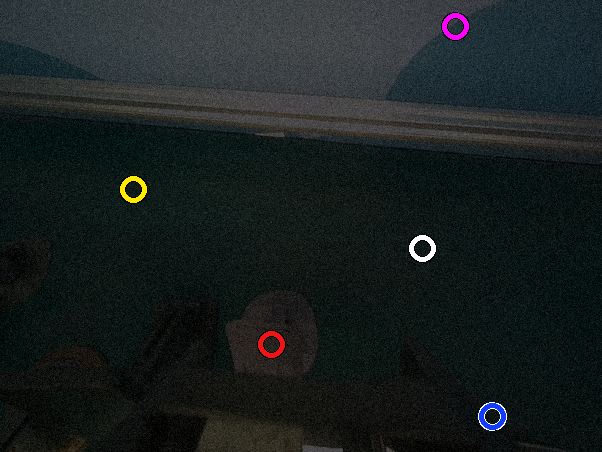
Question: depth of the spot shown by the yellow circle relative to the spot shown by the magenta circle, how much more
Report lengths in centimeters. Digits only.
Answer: 11.6

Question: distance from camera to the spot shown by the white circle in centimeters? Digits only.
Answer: 31.4

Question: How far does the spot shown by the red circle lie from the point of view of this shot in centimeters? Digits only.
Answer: 19.8

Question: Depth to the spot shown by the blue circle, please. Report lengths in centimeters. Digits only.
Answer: 25.0

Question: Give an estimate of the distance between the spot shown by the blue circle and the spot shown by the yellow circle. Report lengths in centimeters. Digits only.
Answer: 47.9

